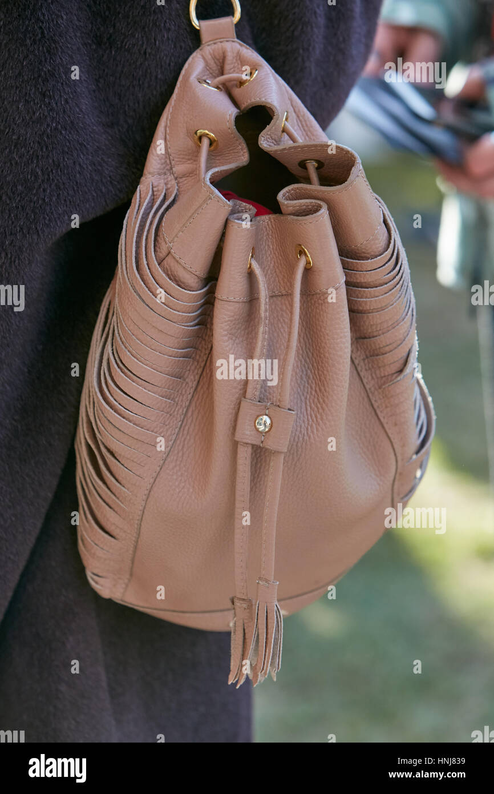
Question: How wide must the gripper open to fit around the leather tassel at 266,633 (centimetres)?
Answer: 1.6 cm

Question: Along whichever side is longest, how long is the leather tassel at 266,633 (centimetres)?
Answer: 5.7 cm

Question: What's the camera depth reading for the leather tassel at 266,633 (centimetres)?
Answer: 68.3 cm

